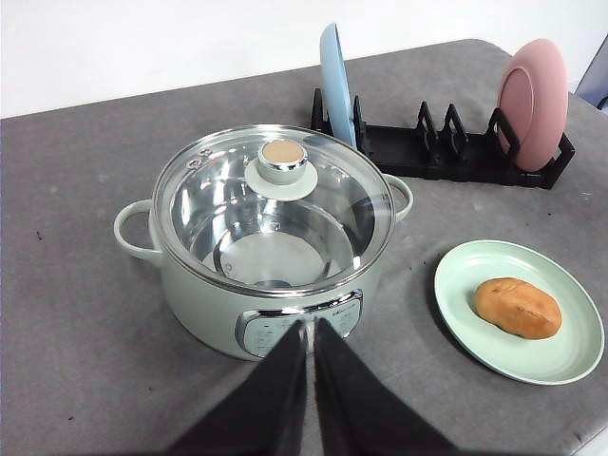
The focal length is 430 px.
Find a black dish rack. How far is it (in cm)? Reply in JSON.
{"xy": [427, 153], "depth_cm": 71.2}
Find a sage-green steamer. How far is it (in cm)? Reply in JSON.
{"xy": [200, 295], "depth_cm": 38.3}
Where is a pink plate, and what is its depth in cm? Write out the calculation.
Pixel: (534, 105)
Edge pixels: (528, 171), (536, 40)
Size in pixels = √((536 - 528)² + (171 - 40)²) = 131 px
Actual size ≈ 19.2 cm
Distance = focal length × actual size / size in pixels = 430 × 19.2 / 131 = 63.0 cm
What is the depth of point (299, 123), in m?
0.781
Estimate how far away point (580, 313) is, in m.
0.538
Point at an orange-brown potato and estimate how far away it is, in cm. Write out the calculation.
Pixel: (518, 306)
Edge pixels: (506, 330), (530, 284)
Size in pixels = √((530 - 506)² + (330 - 284)²) = 52 px
Actual size ≈ 6.2 cm
Distance = focal length × actual size / size in pixels = 430 × 6.2 / 52 = 51.3 cm
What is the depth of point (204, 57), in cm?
80.3
